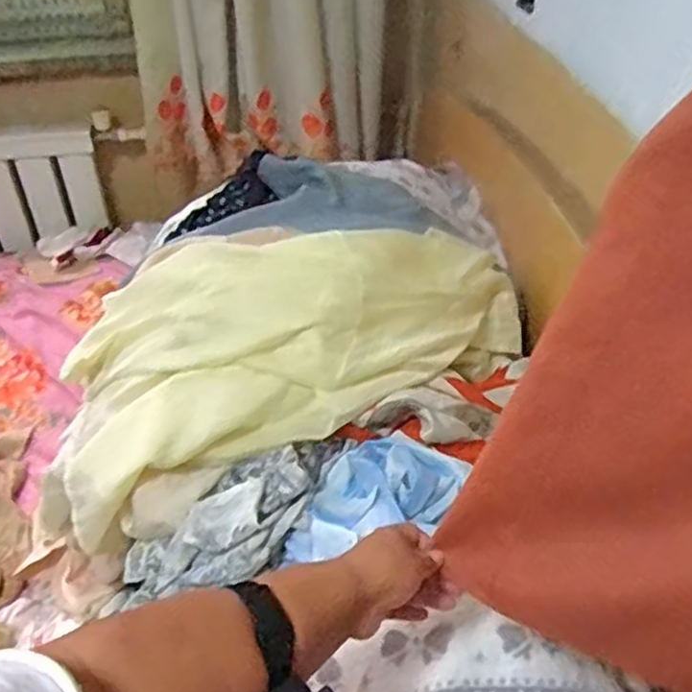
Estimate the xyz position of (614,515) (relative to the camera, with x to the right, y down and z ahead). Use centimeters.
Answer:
(19.9, 12.6, 53.7)

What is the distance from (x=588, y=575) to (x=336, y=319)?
43.2cm

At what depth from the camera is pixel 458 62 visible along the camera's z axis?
1.373 metres

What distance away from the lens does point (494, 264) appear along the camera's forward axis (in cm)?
104.4

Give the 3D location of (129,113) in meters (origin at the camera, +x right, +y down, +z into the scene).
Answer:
(-0.498, -0.533, 1.653)

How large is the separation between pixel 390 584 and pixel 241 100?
4.158ft

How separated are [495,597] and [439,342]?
0.380 m

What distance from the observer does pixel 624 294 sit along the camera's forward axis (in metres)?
0.476

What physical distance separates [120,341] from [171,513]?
0.808ft

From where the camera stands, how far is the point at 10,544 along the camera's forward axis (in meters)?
1.086

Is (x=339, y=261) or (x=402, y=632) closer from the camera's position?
(x=402, y=632)

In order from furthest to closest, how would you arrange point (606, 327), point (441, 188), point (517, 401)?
point (441, 188) → point (517, 401) → point (606, 327)

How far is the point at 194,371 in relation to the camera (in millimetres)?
863

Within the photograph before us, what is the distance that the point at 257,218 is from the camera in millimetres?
1053

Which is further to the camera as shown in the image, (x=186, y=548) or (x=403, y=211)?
(x=403, y=211)

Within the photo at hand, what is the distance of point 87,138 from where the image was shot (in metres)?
1.663

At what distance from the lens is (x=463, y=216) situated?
48.49 inches

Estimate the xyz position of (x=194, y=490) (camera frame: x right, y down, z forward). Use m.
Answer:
(-0.179, 0.171, 0.852)

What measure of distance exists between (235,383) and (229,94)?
92.2cm

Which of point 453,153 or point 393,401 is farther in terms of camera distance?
point 453,153

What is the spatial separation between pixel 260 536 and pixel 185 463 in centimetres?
13.4

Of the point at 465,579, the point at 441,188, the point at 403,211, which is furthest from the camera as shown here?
the point at 441,188

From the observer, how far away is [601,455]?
525 mm
